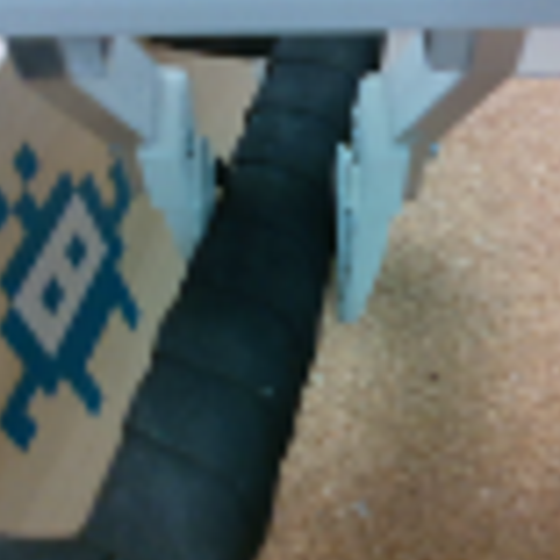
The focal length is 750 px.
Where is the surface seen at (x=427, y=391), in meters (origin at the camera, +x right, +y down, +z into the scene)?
(0.059, 0.045, 0.305)

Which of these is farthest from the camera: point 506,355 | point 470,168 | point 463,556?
point 470,168

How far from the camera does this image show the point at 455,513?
0.273 m

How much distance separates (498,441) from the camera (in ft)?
0.940

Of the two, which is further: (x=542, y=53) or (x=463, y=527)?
(x=542, y=53)

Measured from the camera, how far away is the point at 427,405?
301mm

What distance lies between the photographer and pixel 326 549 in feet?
0.899

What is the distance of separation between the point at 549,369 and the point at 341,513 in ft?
0.331

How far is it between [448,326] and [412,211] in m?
0.071

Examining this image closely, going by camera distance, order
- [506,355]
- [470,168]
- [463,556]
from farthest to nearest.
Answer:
[470,168]
[506,355]
[463,556]

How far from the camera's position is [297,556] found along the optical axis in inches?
10.80

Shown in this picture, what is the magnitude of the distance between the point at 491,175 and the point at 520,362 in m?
0.110

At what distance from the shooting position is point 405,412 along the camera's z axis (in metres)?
0.301

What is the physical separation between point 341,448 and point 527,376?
80 mm

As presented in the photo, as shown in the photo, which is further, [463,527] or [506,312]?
[506,312]

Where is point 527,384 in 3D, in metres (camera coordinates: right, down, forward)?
(0.098, 0.041, 0.299)

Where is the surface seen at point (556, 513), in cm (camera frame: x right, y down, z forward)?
(9.7, 8.2, 26.7)

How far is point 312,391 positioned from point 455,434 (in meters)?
0.060

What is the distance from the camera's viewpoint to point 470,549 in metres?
0.265

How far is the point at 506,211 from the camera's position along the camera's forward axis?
35.8 centimetres

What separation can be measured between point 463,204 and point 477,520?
0.157m

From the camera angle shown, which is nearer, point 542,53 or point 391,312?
point 391,312

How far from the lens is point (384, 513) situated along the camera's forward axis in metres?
0.278
